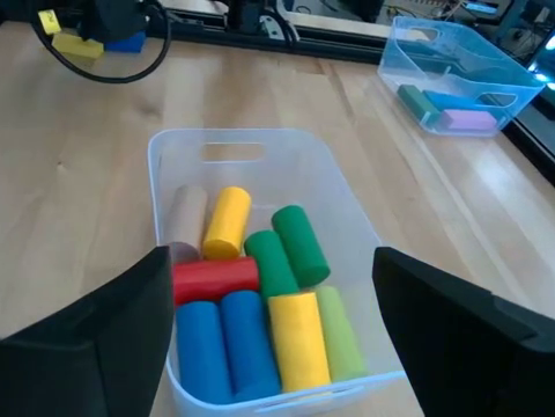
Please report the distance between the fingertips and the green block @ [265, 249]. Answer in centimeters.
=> 17.0 centimeters.
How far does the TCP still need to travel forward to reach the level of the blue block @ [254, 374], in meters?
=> 0.072 meters.
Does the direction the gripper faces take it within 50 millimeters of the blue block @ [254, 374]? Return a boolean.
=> False
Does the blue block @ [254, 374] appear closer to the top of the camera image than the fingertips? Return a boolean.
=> False.
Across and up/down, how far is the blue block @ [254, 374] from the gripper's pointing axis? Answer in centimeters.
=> 0.2 centimeters to the left / 11.1 centimeters down.
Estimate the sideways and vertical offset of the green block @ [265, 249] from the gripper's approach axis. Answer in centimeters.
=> 0.8 centimeters to the right / 7.2 centimeters down.
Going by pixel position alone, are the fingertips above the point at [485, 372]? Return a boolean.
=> True.
